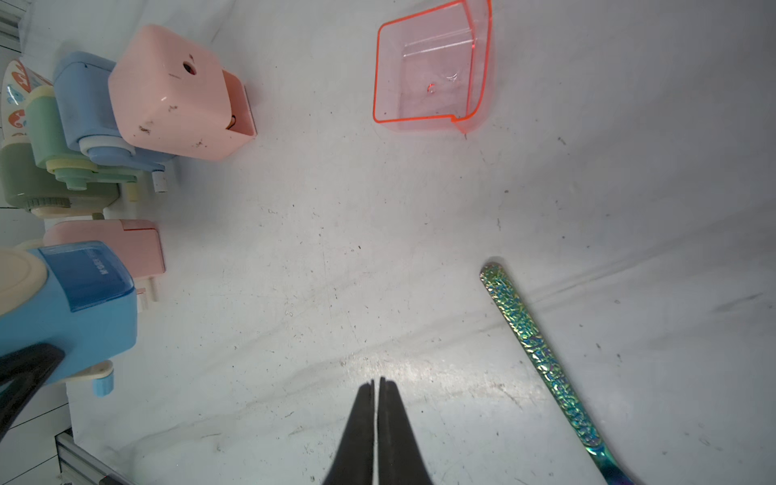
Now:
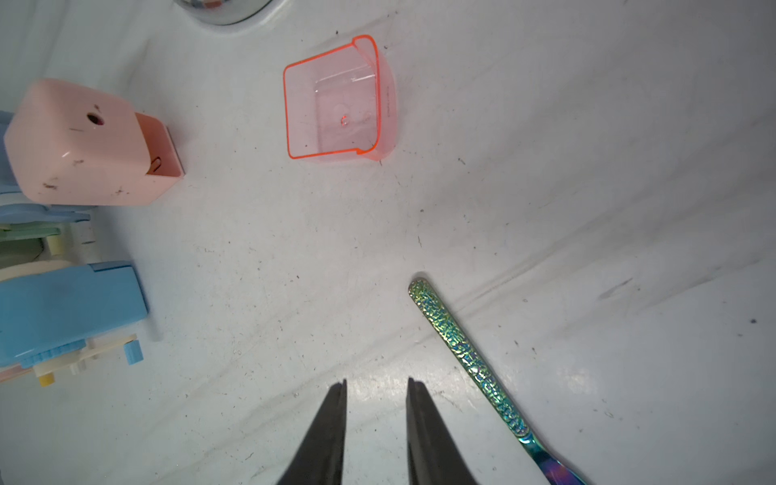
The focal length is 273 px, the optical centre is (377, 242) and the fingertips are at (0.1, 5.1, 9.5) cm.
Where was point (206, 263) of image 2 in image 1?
[268, 224]
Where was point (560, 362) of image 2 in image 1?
[650, 374]
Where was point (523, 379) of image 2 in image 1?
[601, 386]
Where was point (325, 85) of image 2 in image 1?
[414, 50]
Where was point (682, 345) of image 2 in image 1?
out of view
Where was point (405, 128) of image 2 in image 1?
[499, 101]
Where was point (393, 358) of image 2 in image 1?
[451, 342]
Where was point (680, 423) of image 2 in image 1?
out of view
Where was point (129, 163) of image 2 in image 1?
[214, 114]
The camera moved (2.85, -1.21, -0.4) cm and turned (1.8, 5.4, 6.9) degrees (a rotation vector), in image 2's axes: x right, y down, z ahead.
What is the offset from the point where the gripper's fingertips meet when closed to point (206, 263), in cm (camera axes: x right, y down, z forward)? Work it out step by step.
In image 1: (268, 224)
Lens distortion: small
Without the rotation = (268, 224) rotated by (-1.8, -5.4, -6.9) degrees = (236, 247)
Disparity in x = 236 - 206 = 30 px
Pixels from centre = 236 - 377 = -141 px
Depth = (focal length × move right - pixels from centre × move ahead) / disparity = (273 × 2.85 - (-141) × (-0.4)) / 30 = (778.05 - 56.4) / 30 = 721.65 / 30 = 24.1 cm
Right of the camera = (x - centre x) × depth / focal length = (206 - 377) × 24.1 / 273 = -15.1 cm
Down from the camera = (y - centre y) × depth / focal length = (263 - 242) × 24.1 / 273 = 1.9 cm
Offset = (right, down, depth) - fingertips = (-15.1, 1.9, 24.1) - (0.1, 5.1, 9.5) = (-15.2, -3.2, 14.6) cm
Between the fingers? no
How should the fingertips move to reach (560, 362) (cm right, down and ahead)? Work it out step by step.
In image 1: (650, 374)
Lens distortion: small
Without the rotation = (650, 374) rotated by (-1.8, -5.4, -6.9) degrees = (619, 343)
Disparity in x = 619 - 560 = 59 px
Pixels from centre = 619 - 377 = 242 px
Depth = (focal length × move right - pixels from centre × move ahead) / disparity = (273 × 2.85 - 242 × (-0.4)) / 59 = (778.05 - (-96.8)) / 59 = 874.85 / 59 = 14.8 cm
Right of the camera ≈ 10.0 cm
Down from the camera ≈ 6.1 cm
Offset = (right, down, depth) - fingertips = (10.0, 6.1, 14.8) - (0.1, 5.1, 9.5) = (9.9, 1.0, 5.3) cm
Between the fingers? no
